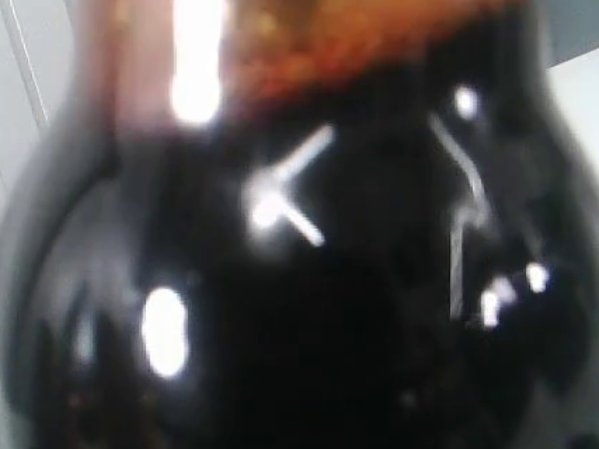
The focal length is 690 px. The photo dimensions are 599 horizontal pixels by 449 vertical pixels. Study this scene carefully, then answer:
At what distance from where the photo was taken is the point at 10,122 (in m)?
0.75

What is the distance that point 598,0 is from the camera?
1.04 meters

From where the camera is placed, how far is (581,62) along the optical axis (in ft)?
2.06

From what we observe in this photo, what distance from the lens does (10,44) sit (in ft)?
2.38

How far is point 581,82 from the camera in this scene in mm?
580

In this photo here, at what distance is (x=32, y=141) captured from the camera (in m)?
0.78

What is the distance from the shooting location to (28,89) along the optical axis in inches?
29.63
